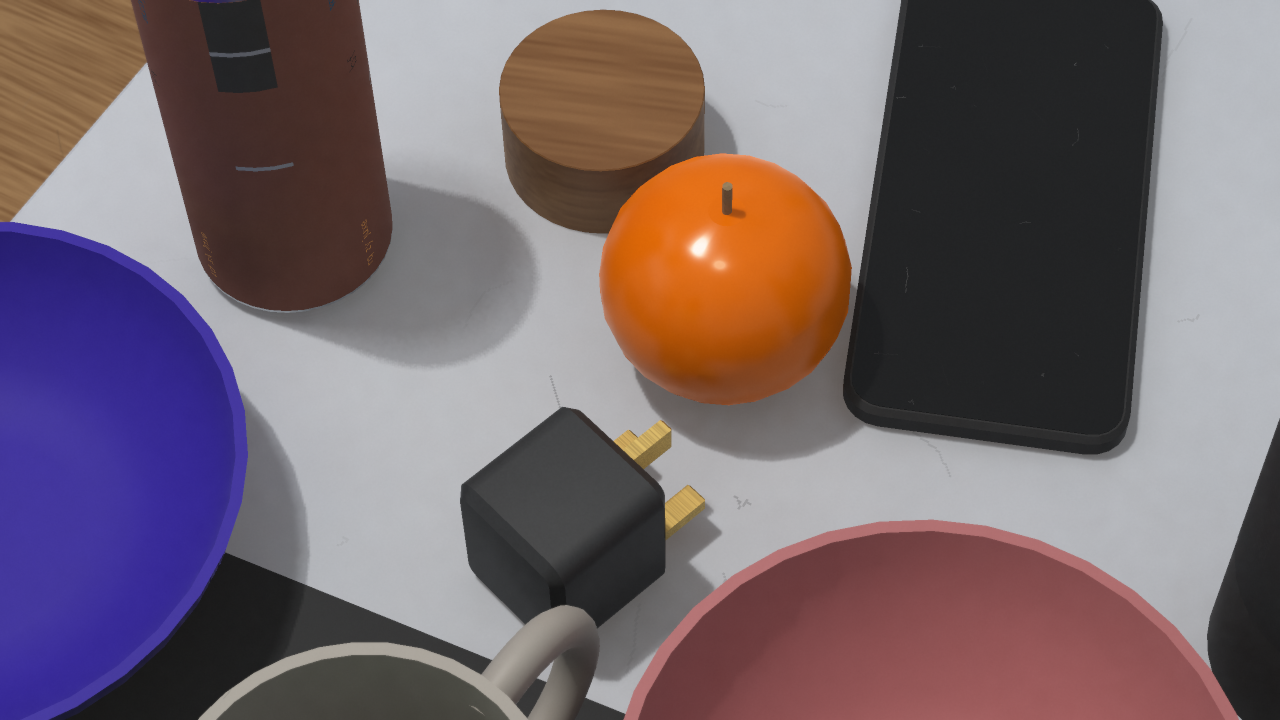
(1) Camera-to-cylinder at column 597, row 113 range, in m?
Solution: 0.714
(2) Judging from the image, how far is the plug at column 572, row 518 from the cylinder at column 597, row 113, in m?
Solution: 0.132
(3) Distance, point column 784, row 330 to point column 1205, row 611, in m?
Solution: 0.125
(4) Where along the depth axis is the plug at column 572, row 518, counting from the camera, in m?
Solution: 0.632
